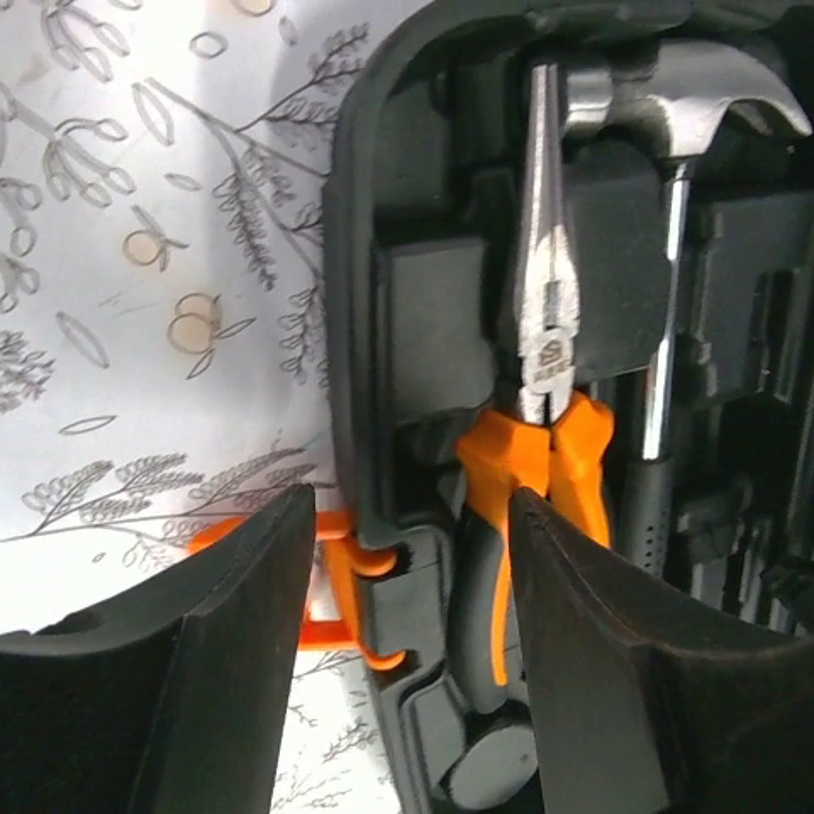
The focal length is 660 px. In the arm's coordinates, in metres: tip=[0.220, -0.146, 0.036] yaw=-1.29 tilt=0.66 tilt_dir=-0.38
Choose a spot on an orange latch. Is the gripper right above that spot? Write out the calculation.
Orange latch: at (346, 560)
Where the gripper would land: (407, 498)
Error right in the picture ≈ -0.013 m
Error up in the picture ≈ -0.014 m
Picture right, in the arm's axes = (cos(yaw), sin(yaw)) = (cos(-1.29), sin(-1.29)) = (0.277, -0.961)
Picture up, in the arm's axes = (-sin(yaw), cos(yaw)) = (0.961, 0.277)
Move = error right * picture right + error up * picture up = -0.013 * (0.277, -0.961) + (-0.014) * (0.961, 0.277) = (-0.017, 0.009) m
New position = tip + move = (0.220, -0.146) + (-0.017, 0.009) = (0.203, -0.137) m
Distance to move = sqrt((-0.017)^2 + 0.009^2) = 0.019 m
Lined up (within 0.02 m)? 0.019 < 0.02, so yes
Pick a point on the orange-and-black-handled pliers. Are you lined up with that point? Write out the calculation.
Orange-and-black-handled pliers: at (543, 440)
Where the gripper would land: (407, 498)
Error right in the picture ≈ 0.031 m
Error up in the picture ≈ 0.012 m
Picture right, in the arm's axes = (cos(yaw), sin(yaw)) = (cos(-1.29), sin(-1.29)) = (0.277, -0.961)
Picture up, in the arm's axes = (-sin(yaw), cos(yaw)) = (0.961, 0.277)
Move = error right * picture right + error up * picture up = 0.031 * (0.277, -0.961) + 0.012 * (0.961, 0.277) = (0.020, -0.026) m
New position = tip + move = (0.220, -0.146) + (0.020, -0.026) = (0.240, -0.172) m
Distance to move = sqrt(0.020^2 + (-0.026)^2) = 0.033 m
Lined up (within 0.02 m)? 0.033 >= 0.02, so no
